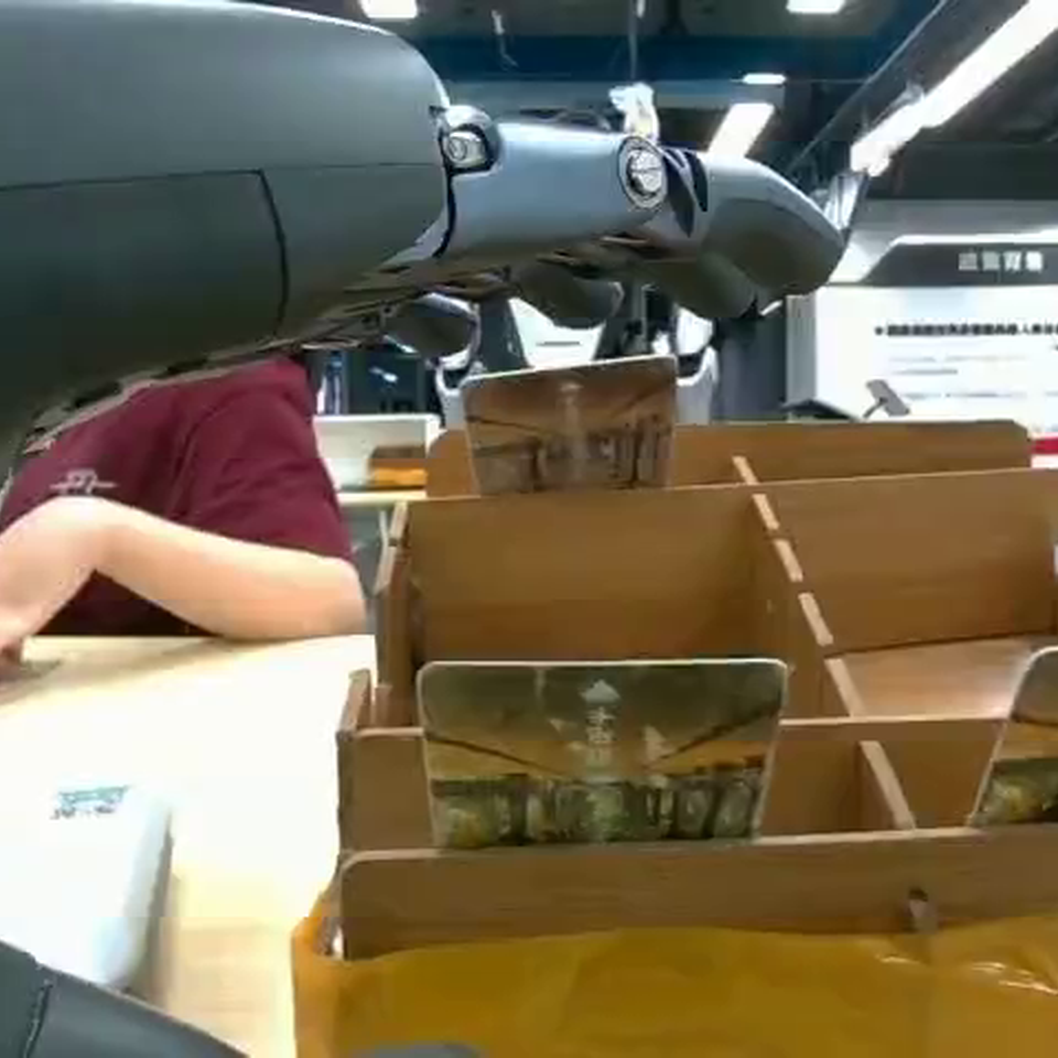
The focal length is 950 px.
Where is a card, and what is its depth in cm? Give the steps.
Pixel: (543, 739)
Edges: (426, 756), (772, 746)
Size in pixels = √((772 − 426)² + (756 − 746)²) = 346 px
Real size ≈ 5.3 cm
Distance from the camera = focal length × real size / size in pixels = 950 × 5.3 / 346 = 14.6 cm
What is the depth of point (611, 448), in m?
0.26
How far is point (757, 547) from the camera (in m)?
0.27
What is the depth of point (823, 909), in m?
0.15
